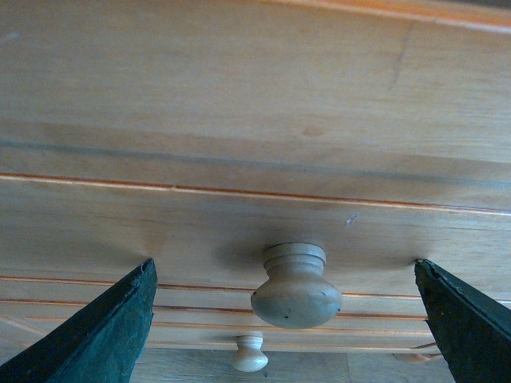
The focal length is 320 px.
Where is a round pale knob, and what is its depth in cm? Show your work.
Pixel: (249, 359)
Edge pixels: (234, 353), (263, 353)
Size in pixels = 263 − 234 = 29 px
Real size ≈ 2.1 cm
Depth = focal length × real size ÷ size in pixels = 320 × 2.1 ÷ 29 = 23.2 cm
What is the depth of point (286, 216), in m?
0.075
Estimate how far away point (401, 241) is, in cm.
8.9
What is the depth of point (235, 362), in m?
0.223
